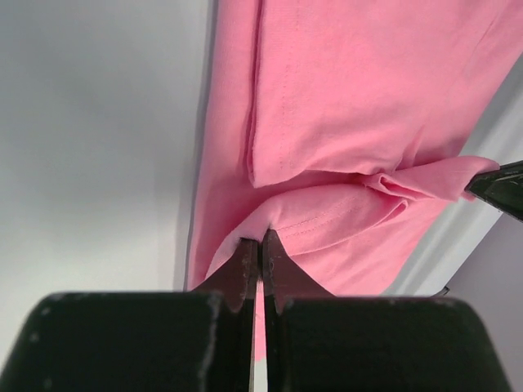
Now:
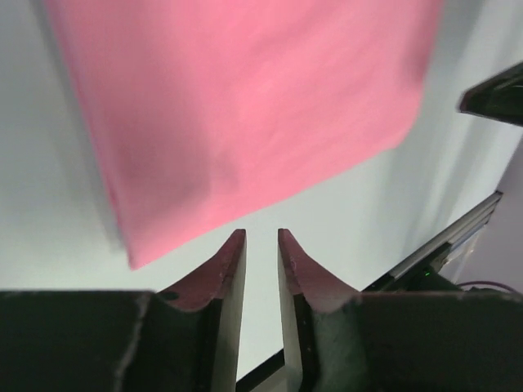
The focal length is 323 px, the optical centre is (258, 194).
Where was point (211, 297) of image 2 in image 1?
on the gripper
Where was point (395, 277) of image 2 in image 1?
hidden
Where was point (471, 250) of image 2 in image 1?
hidden
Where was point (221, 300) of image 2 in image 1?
on the gripper
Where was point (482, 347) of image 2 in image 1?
on the gripper
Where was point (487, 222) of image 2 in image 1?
hidden
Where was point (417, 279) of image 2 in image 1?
hidden
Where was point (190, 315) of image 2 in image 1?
on the gripper
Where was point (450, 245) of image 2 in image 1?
hidden
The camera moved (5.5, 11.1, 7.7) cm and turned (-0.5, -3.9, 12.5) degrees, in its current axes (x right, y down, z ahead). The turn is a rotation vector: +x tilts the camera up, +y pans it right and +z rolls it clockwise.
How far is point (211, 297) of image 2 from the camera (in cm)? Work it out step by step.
Same point in image 1: it moves with the camera, so can't triangulate
Depth ≈ 7.4 cm
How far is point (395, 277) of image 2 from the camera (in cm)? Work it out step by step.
Same point in image 1: hidden, so can't triangulate
Depth ≈ 47.1 cm
